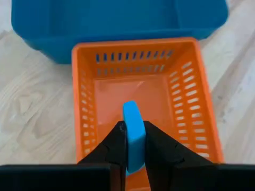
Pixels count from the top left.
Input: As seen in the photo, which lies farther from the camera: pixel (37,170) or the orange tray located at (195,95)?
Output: orange tray located at (195,95)
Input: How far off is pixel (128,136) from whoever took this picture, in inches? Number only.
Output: 3.5
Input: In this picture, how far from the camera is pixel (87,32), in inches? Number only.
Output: 8.3
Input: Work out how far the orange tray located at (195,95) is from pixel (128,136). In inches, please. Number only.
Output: 3.8
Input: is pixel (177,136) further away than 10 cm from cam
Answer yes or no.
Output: Yes.
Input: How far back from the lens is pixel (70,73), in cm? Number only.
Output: 19.7
